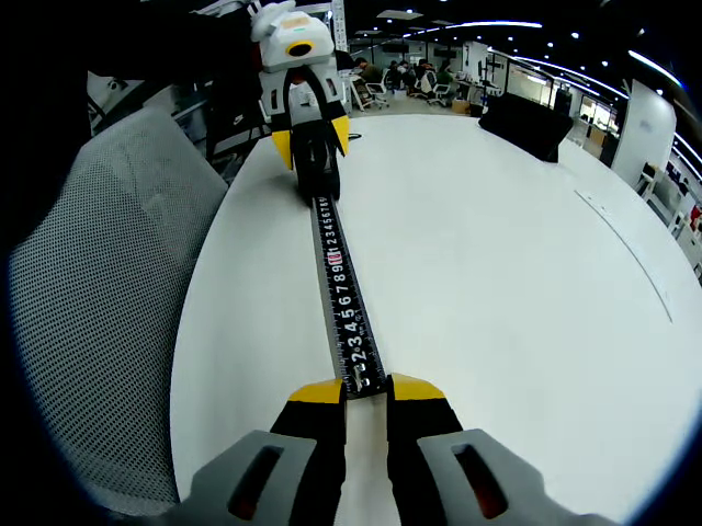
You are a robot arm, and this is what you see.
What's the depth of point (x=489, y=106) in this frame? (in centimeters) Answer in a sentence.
The estimated depth of point (x=489, y=106) from the camera is 43.5 cm.

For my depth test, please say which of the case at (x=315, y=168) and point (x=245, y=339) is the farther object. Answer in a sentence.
Of the case at (x=315, y=168) and point (x=245, y=339), the one with the larger depth is the case at (x=315, y=168).

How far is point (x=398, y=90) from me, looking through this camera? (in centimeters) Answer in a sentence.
The depth of point (x=398, y=90) is 379.7 cm.

